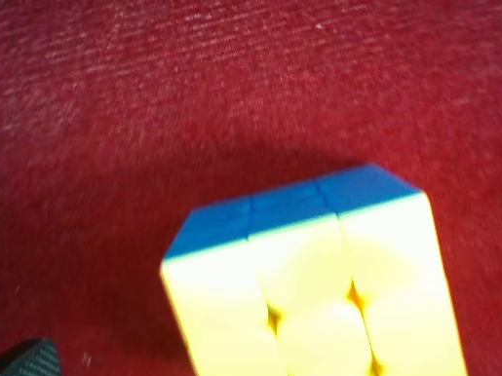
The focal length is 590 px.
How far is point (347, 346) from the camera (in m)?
0.125
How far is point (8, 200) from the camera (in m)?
0.167
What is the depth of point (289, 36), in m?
0.163
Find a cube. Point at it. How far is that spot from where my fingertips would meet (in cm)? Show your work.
Where the fingertips would meet: at (307, 373), depth ≈ 12.0 cm
Cube: at (307, 287), depth ≈ 12.1 cm
Forward = object depth - fingertip depth = 12.1 - 12.0 = 0.1 cm
Right of the fingertips ≈ 0.0 cm
Down from the fingertips ≈ -1.7 cm
Straight-line distance = sqrt(forward^2 + right^2 + down^2) = sqrt(0.1^2 + 0.0^2 + (-1.7)^2) = 1.7 cm
